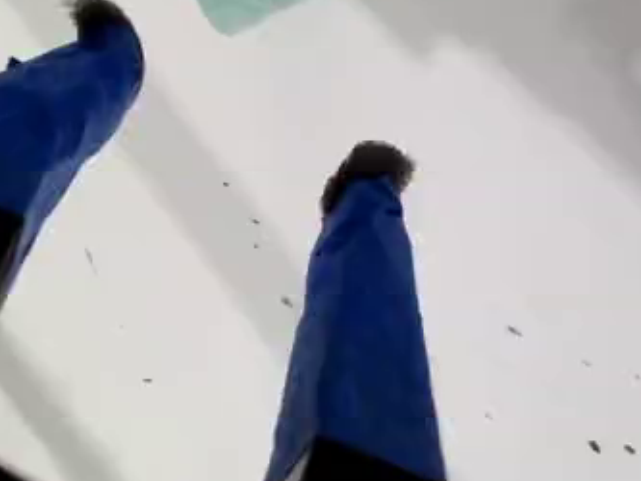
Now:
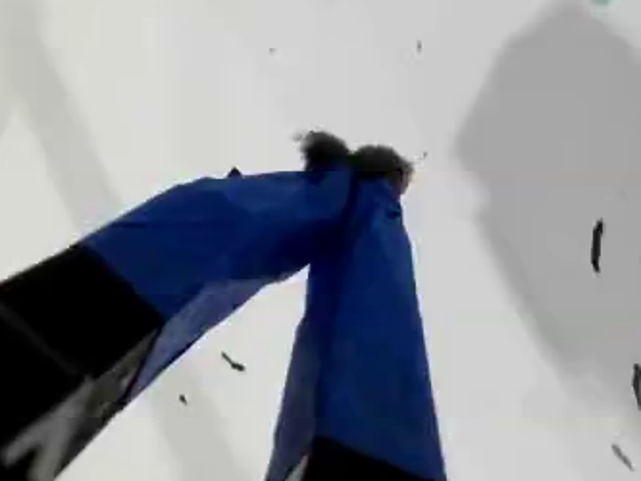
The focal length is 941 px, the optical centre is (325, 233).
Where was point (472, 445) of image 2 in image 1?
out of view
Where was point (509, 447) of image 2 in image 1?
out of view
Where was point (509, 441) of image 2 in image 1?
out of view
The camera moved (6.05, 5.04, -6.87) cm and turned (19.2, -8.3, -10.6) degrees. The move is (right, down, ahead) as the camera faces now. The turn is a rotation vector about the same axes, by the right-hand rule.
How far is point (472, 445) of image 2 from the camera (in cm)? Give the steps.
In image 1: out of view, so can't triangulate
Estimated depth ≈ 24.6 cm
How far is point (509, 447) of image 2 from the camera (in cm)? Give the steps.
In image 1: out of view, so can't triangulate
Estimated depth ≈ 23.8 cm
